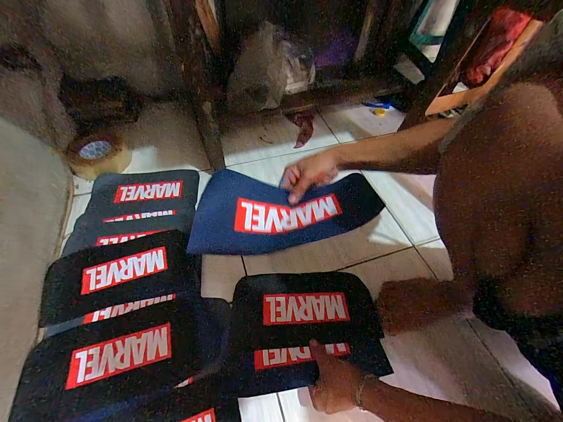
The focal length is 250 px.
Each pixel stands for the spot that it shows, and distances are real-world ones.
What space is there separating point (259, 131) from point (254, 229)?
568 mm

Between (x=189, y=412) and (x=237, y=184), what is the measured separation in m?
0.38

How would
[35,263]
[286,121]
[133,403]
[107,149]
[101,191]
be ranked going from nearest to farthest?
[133,403] < [35,263] < [101,191] < [107,149] < [286,121]

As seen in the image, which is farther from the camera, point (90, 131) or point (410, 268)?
point (90, 131)

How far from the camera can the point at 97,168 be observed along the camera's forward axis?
26.63 inches

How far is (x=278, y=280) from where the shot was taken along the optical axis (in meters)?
0.55

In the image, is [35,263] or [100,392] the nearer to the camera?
[100,392]

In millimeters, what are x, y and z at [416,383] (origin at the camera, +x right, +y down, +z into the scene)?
(226, 290, 424)

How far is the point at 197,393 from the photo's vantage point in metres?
0.42

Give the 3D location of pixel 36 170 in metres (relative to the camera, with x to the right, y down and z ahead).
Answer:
(-0.543, -0.089, 0.558)

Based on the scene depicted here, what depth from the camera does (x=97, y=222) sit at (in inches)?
24.35

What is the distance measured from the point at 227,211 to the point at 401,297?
40.2cm

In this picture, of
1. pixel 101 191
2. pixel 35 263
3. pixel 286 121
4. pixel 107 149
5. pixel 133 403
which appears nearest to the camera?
pixel 133 403

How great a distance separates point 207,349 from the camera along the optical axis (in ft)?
1.51

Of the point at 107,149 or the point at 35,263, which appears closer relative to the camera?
the point at 35,263

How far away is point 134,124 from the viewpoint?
0.75 meters

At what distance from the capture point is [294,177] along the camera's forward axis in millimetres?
452

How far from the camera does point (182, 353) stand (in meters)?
0.46

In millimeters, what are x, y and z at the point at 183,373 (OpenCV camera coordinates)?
(-170, 283, 440)

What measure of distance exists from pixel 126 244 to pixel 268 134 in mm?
557

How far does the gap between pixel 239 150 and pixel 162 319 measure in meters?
0.60

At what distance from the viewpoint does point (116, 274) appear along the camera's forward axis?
54.2 centimetres

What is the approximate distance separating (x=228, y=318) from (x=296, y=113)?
0.70 metres
